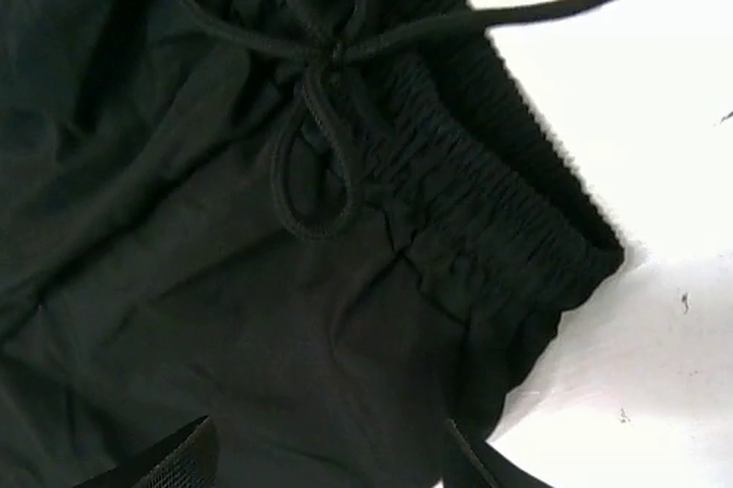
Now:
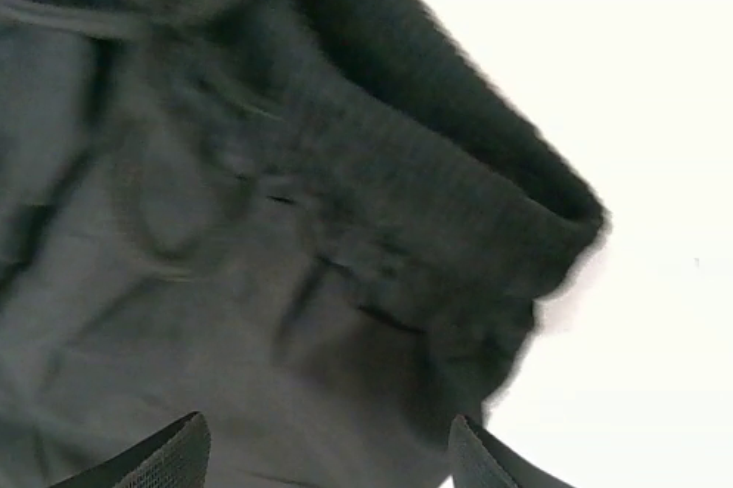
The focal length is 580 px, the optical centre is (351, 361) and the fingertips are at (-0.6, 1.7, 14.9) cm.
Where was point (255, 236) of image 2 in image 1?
[340, 231]
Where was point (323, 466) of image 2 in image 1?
[347, 441]
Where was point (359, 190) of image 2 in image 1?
[440, 202]
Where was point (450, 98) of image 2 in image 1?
[523, 150]
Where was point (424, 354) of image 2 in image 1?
[465, 343]
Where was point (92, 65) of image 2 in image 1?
[245, 78]
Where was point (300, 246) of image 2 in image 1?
[384, 242]
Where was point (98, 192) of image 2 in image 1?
[222, 175]
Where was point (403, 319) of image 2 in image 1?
[455, 311]
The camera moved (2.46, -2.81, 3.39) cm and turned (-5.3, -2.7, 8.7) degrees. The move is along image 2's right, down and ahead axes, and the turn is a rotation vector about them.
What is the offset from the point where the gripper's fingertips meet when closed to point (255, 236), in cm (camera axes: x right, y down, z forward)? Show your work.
Same point in image 1: (340, 231)
Lens distortion: small
With the camera's turn undone = (340, 231) rotated by (5.3, 2.7, -8.7) degrees = (343, 175)
Disparity in x = 343 - 255 = 88 px
Pixels from centre = 343 - 351 = -8 px
Depth = (focal length * move right - pixels from centre * move ahead) / disparity = (580 * 2.46 - (-8) * 3.39) / 88 = (1426.8 - (-27.12)) / 88 = 1453.92 / 88 = 16.5 cm
Right of the camera = (x - centre x) * depth / focal length = (255 - 351) * 16.5 / 580 = -2.7 cm
Down from the camera = (y - centre y) * depth / focal length = (236 - 361) * 16.5 / 580 = -3.6 cm
From the fingertips = (right, down, depth) - fingertips = (-2.7, -3.6, 16.5) - (-0.6, 1.7, 14.9) = (-2.1, -5.3, 1.6) cm
Would the fingertips close on that exact spot? no
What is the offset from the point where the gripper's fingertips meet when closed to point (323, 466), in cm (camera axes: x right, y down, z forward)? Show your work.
Same point in image 1: (347, 441)
Lens distortion: small
With the camera's turn undone = (347, 441) rotated by (5.3, 2.7, -8.7) degrees = (382, 385)
Disparity in y = 385 - 466 = -81 px
Pixels from centre = 385 - 361 = 24 px
Depth = (focal length * move down - pixels from centre * move ahead) / disparity = (580 * (-2.81) - 24 * 3.39) / (-81) = (-1629.8 - 81.36) / (-81) = -1711.16 / (-81) = 21.1 cm
Right of the camera = (x - centre x) * depth / focal length = (323 - 351) * 21.1 / 580 = -1.0 cm
Down from the camera = (y - centre y) * depth / focal length = (466 - 361) * 21.1 / 580 = 3.8 cm
From the fingertips = (right, down, depth) - fingertips = (-1.0, 3.8, 21.1) - (-0.6, 1.7, 14.9) = (-0.4, 2.1, 6.2) cm
Would the fingertips close on that exact spot? no
